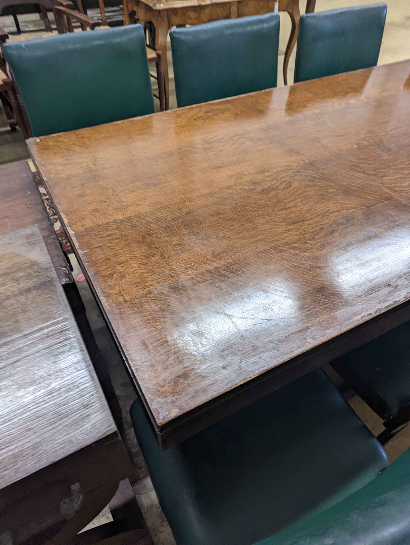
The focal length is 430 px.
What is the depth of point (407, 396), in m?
1.037
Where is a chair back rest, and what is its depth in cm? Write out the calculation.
Position in the image: (81, 78)
Edge pixels: (16, 84), (148, 71)
Size in the image = √((148 - 16)² + (84 - 71)²) = 133 px
Physical size ≈ 44.0 cm
Distance = focal length × physical size / size in the image = 430 × 44.0 / 133 = 142.3 cm
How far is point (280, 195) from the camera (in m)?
1.086
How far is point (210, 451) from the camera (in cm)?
93.2
